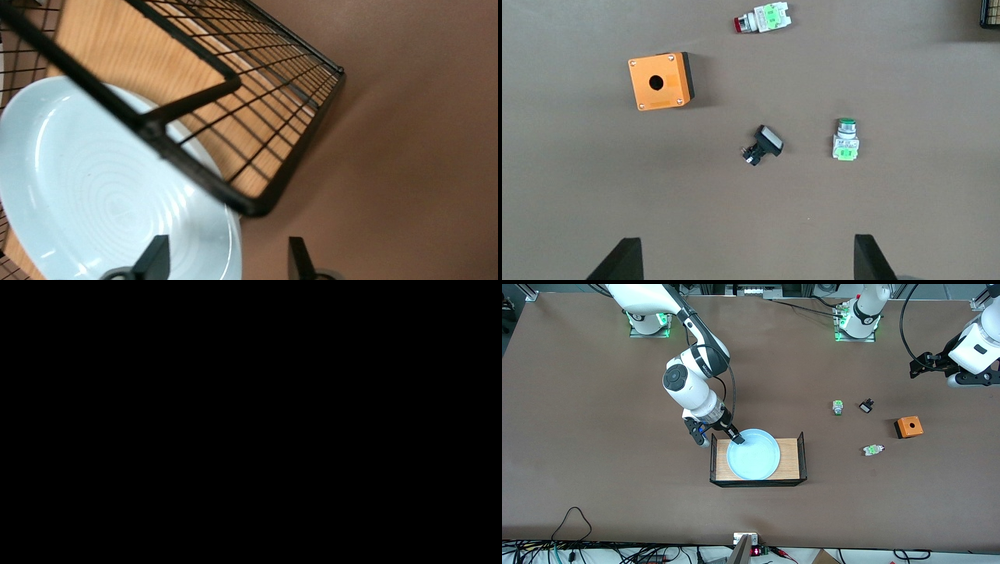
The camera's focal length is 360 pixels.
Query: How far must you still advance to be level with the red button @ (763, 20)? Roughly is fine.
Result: Around 0.38 m to go.
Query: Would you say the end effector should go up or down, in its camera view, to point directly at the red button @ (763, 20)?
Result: Up, in its own frame.
